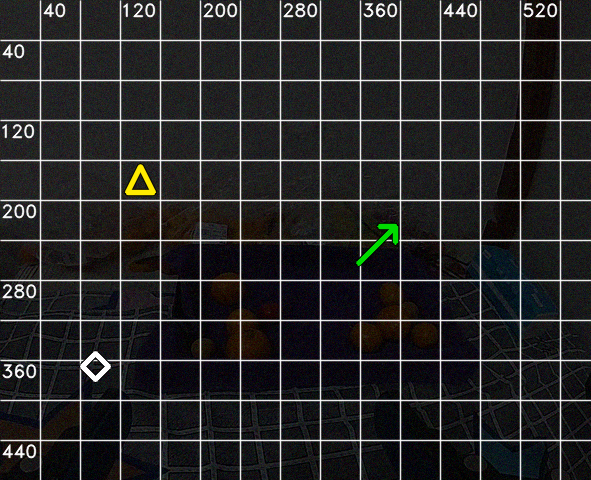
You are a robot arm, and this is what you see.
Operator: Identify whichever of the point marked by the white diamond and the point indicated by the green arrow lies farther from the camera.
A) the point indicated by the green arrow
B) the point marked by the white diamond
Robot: A)
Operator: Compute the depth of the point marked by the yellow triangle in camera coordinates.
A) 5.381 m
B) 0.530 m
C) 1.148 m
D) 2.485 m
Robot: B)
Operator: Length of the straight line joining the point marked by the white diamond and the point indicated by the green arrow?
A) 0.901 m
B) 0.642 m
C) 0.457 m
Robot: C)
